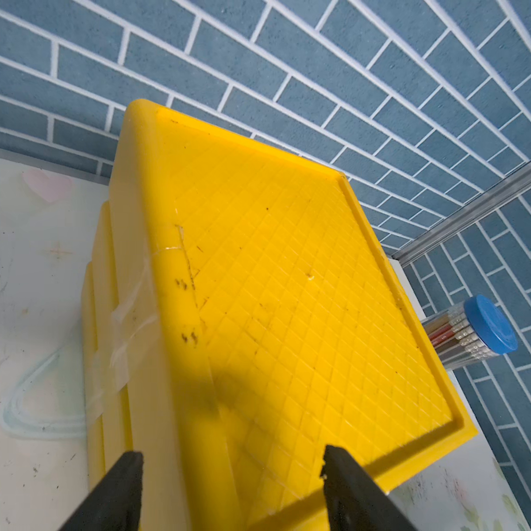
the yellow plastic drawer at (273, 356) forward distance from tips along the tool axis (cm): 4.3
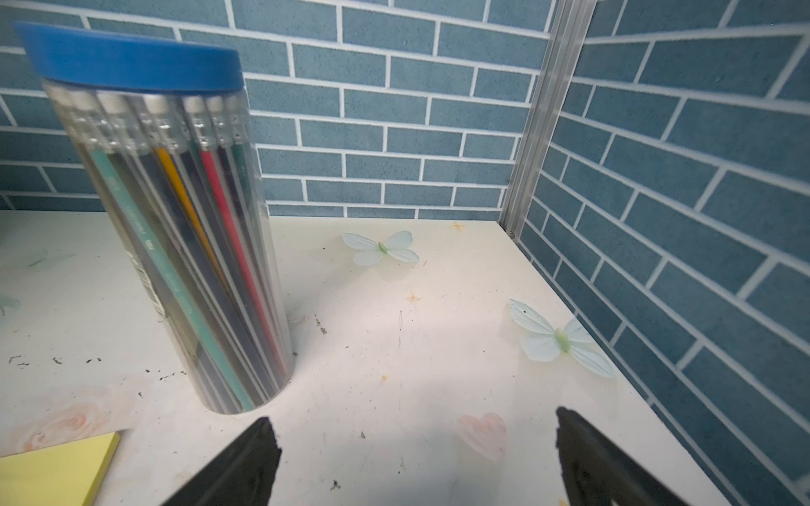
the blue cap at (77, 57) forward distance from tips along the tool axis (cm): 5.2
